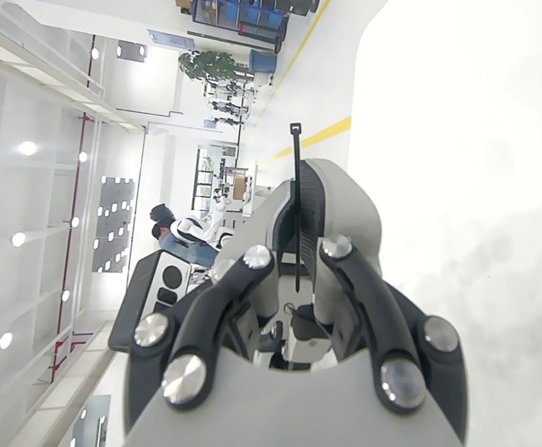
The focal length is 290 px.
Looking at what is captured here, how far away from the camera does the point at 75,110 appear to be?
6173 millimetres

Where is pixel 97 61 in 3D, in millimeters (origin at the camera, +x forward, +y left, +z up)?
(6182, 3820, 3621)

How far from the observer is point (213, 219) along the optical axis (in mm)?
2977

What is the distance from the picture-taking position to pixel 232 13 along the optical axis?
13.431 feet

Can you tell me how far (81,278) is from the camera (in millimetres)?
6860

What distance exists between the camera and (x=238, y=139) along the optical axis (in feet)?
21.483

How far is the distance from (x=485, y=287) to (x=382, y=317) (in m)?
0.234

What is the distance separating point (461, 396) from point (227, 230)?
3.068 m

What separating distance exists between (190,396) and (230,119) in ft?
22.798

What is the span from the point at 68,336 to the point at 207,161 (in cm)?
460.6

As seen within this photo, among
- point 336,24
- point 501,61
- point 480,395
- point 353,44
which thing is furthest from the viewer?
point 336,24

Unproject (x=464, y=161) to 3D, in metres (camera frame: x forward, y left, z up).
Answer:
(0.260, -0.192, 0.062)

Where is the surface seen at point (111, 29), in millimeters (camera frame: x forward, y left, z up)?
(4394, 2569, 3154)

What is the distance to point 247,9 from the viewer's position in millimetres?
4045

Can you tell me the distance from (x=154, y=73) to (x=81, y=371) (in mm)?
6410

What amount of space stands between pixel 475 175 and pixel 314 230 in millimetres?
229

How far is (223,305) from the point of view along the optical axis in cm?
7.9

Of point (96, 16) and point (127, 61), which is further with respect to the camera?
point (127, 61)

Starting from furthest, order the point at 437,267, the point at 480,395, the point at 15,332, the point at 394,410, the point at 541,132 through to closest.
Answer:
the point at 15,332, the point at 437,267, the point at 480,395, the point at 541,132, the point at 394,410

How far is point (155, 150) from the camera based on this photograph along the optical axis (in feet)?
22.175

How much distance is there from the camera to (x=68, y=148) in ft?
20.241

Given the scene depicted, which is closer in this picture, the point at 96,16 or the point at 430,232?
the point at 430,232

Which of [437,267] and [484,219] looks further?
[437,267]
